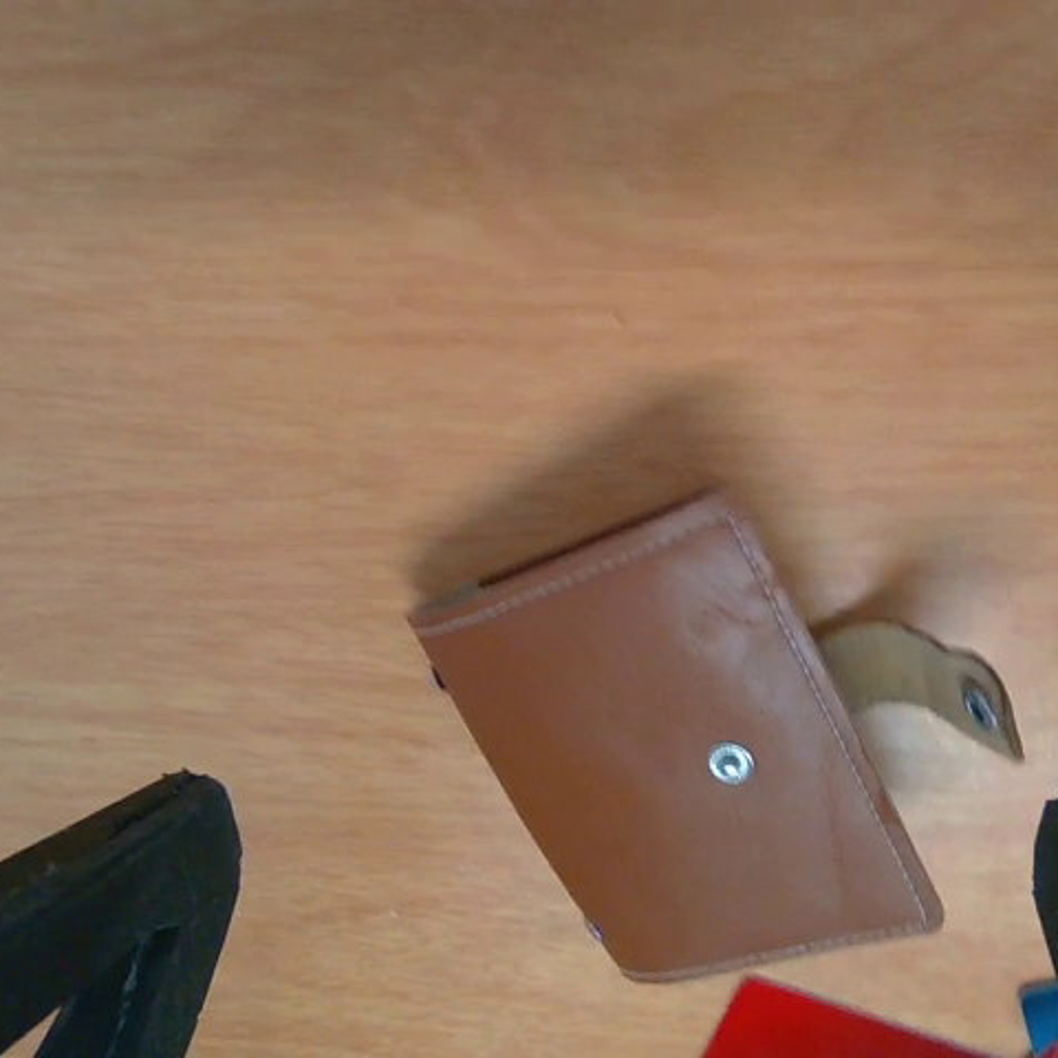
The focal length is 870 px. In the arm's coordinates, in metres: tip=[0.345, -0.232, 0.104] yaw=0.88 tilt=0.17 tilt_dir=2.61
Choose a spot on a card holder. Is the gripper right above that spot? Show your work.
Card holder: pixel (671, 739)
Spot straight below the gripper: (648, 597)
Error right in the image ~ 0.004 m
Error up in the image ~ -0.032 m
Image right, in the arm's axes = (cos(yaw), sin(yaw)) = (cos(0.88), sin(0.88)) = (0.637, 0.771)
Image up, in the arm's axes = (-sin(yaw), cos(yaw)) = (-0.771, 0.637)
Move = error right * image right + error up * image up = 0.004 * (0.637, 0.771) + (-0.032) * (-0.771, 0.637) = (0.027, -0.017) m
Target = tip + move = (0.345, -0.232) + (0.027, -0.017) = (0.372, -0.249) m
Distance to move = sqrt(0.027**2 + (-0.017)**2) = 0.032 m
Lined up (within 0.02 m)? 0.032 >= 0.02, so no
